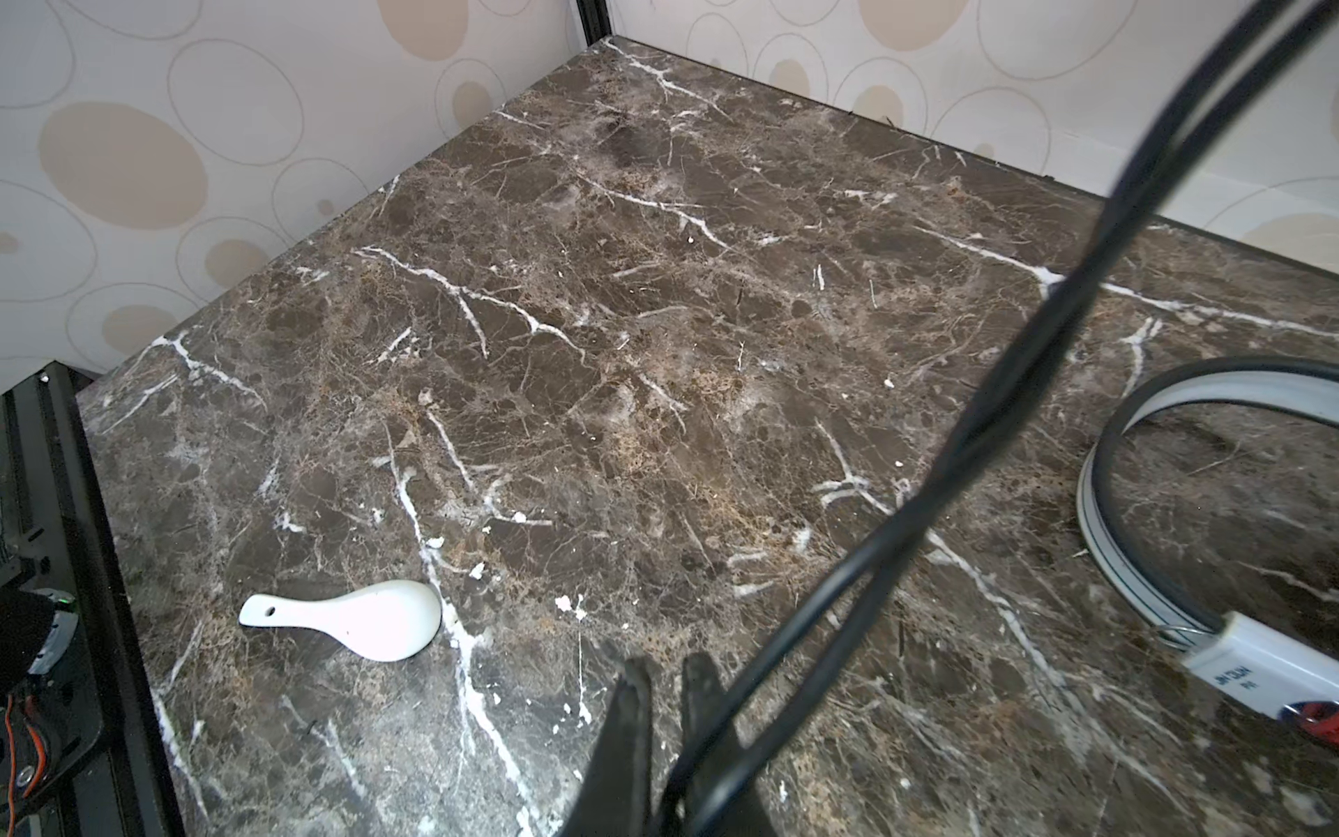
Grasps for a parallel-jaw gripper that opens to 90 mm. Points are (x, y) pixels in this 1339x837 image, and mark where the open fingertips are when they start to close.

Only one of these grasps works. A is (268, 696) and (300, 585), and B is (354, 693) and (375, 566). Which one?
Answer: B

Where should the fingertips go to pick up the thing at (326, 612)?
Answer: [[342, 672], [362, 579]]

